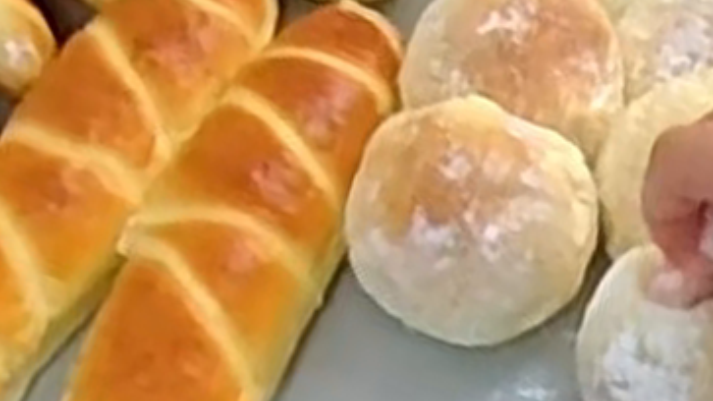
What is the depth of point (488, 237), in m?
0.471
